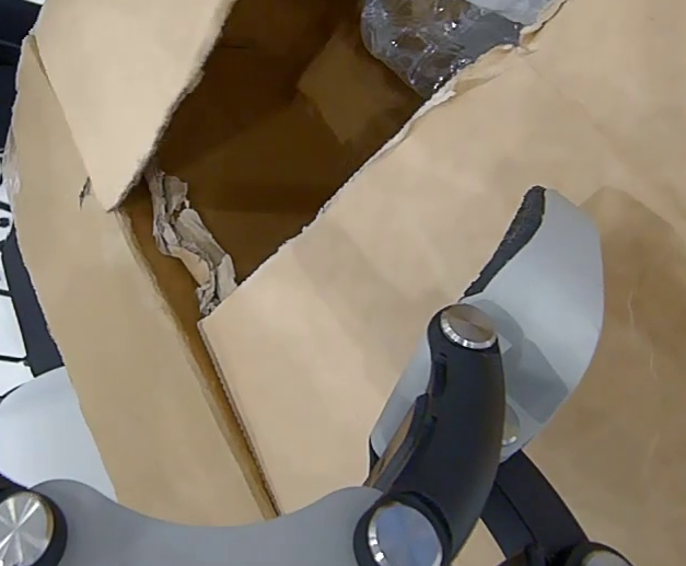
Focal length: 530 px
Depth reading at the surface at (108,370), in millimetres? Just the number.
248
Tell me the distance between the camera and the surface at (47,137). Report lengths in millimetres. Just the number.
245
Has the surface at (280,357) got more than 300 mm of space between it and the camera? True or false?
False
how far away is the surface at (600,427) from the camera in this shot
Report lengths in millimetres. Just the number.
128
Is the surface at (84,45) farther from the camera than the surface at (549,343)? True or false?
True
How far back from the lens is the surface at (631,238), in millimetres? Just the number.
113
